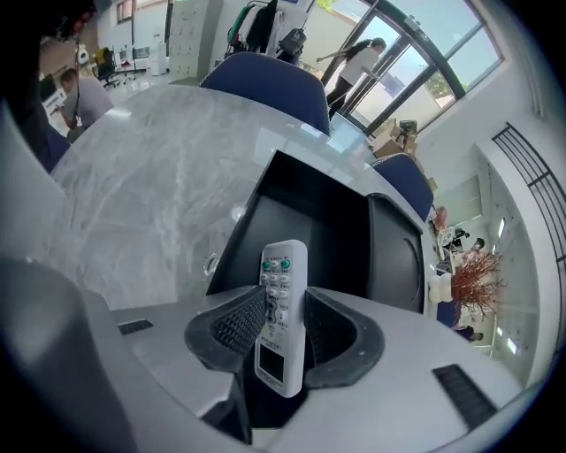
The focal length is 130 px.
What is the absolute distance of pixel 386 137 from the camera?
2.116m

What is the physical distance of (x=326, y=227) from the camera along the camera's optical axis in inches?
7.28

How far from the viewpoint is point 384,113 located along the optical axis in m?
2.125

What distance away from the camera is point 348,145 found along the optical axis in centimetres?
207.9

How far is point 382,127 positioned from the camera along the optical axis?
2.325 m

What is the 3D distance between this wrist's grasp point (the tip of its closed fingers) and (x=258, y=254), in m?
0.043

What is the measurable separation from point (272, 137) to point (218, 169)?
12.3 cm

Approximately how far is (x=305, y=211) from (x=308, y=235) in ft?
0.114

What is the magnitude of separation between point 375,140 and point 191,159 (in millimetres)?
3630

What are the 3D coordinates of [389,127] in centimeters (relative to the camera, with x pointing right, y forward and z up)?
(232.0, 209.4, 203.0)

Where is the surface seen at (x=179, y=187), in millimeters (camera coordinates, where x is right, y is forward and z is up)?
(-124, 133, 40)

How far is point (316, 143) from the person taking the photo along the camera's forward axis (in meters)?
0.267

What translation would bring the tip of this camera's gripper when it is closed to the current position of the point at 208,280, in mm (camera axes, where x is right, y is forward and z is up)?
(-67, 9, -6)

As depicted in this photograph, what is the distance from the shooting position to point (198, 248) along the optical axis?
12.2 cm

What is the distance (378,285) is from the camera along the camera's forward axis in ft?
0.358

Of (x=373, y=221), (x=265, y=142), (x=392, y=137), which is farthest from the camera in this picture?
(x=392, y=137)

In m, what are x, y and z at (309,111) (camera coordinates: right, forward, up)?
(0.075, 0.323, 0.322)

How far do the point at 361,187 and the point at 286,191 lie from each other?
201mm

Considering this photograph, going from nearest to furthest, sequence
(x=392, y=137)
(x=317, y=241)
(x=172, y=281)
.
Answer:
(x=172, y=281)
(x=317, y=241)
(x=392, y=137)

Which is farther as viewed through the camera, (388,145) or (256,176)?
(388,145)

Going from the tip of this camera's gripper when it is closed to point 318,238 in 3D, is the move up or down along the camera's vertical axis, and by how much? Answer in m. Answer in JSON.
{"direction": "up", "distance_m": 0.029}

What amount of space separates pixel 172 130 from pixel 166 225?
16.3 centimetres

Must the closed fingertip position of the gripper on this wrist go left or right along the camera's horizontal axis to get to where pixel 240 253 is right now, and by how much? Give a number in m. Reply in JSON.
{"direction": "left", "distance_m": 0.038}

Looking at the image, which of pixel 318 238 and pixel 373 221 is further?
pixel 318 238

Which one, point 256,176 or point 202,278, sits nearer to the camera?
point 202,278

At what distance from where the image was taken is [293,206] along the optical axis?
176 mm

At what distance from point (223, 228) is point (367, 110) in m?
3.859
